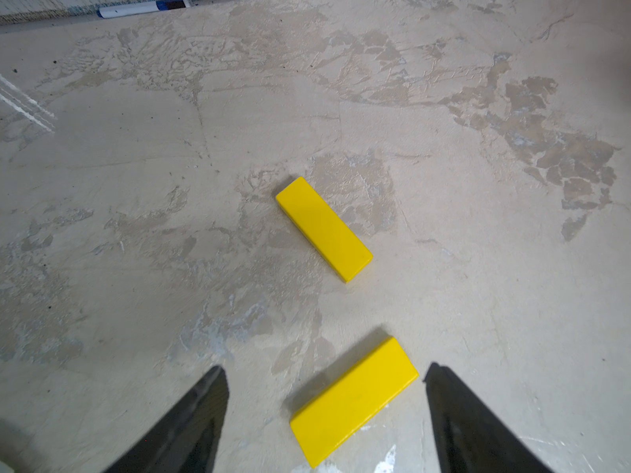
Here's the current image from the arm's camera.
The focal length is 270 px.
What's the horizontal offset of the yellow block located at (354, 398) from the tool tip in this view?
Right 13mm
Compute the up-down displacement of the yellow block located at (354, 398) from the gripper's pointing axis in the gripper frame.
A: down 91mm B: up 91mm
A
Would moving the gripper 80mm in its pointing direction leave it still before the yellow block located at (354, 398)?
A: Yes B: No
B
